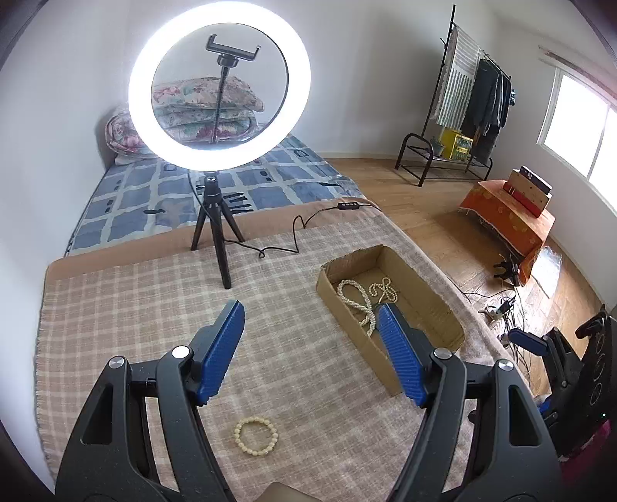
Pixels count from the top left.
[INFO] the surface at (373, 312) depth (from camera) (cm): 41.9
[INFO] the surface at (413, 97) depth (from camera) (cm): 176.7
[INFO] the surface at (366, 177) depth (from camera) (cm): 172.0
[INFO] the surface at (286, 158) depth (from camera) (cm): 98.5
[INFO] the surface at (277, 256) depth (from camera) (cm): 50.3
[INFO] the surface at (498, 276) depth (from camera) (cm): 105.5
